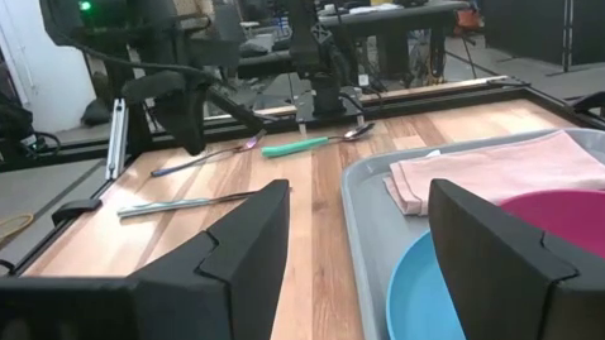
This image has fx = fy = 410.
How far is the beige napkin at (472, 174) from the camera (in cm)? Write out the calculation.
Actual size: about 24.5 cm
Endpoints: (386, 187), (594, 158)
Size in the image = sqrt((594 - 386)^2 + (187 - 158)^2) = 210 px
Distance = focal length * actual size / size in the image = 410 * 24.5 / 210 = 47.8 cm
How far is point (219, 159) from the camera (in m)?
0.693
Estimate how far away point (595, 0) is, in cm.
325.1
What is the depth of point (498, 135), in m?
0.609
